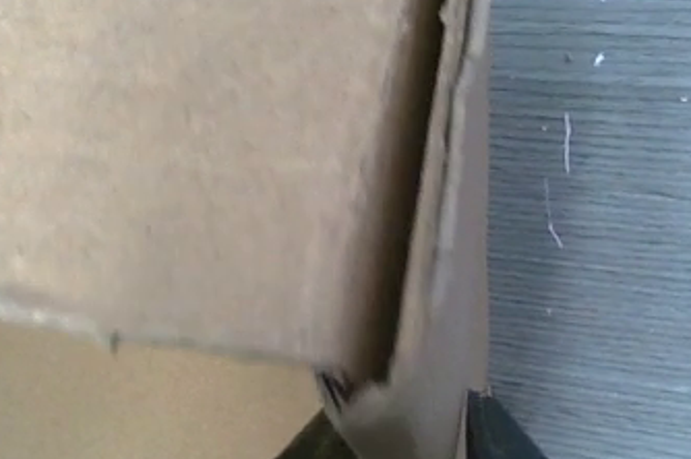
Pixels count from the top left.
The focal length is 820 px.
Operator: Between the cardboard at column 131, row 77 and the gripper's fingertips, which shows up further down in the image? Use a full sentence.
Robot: In the image, the gripper's fingertips appear further down.
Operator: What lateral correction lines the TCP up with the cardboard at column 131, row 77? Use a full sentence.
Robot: With respect to the gripper tips, the lateral displacement of the cardboard at column 131, row 77 is 2.7 cm to the left.
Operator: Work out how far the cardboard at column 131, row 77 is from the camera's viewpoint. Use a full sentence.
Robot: The distance from the camera to the cardboard at column 131, row 77 comes out to 8.1 cm.
